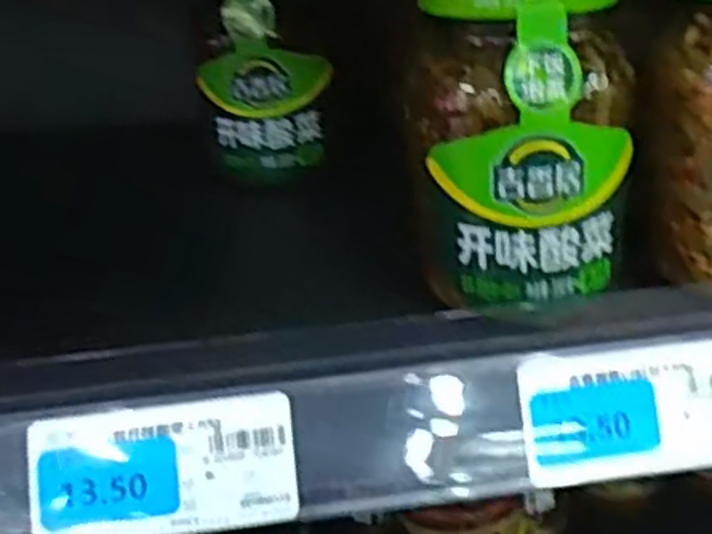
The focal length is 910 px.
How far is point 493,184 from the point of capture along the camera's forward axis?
0.283 metres

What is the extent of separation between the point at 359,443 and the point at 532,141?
0.357 feet

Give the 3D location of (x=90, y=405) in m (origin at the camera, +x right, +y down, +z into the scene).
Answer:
(-0.081, 0.042, 0.295)

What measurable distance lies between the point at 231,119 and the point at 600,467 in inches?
9.76

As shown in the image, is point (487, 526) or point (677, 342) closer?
point (677, 342)

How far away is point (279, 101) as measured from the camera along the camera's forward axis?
44.0 centimetres

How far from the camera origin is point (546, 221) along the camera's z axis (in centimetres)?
28.7

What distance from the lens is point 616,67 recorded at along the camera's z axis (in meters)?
0.282

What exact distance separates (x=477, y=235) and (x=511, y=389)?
0.166 ft

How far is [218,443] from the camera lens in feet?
0.962

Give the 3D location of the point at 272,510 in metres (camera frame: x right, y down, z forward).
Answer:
(-0.025, 0.075, 0.294)

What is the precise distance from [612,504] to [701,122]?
0.284m

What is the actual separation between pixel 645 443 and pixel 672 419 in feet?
0.039

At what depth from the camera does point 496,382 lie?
297 millimetres

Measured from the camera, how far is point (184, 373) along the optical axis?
290mm

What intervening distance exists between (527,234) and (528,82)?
0.050 metres

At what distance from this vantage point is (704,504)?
20.30 inches

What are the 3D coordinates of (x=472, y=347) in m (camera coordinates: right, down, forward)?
(0.039, 0.026, 0.298)

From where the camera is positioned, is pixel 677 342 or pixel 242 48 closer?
pixel 677 342

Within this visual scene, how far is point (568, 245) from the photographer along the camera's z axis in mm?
292

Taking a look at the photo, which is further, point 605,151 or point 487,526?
point 487,526
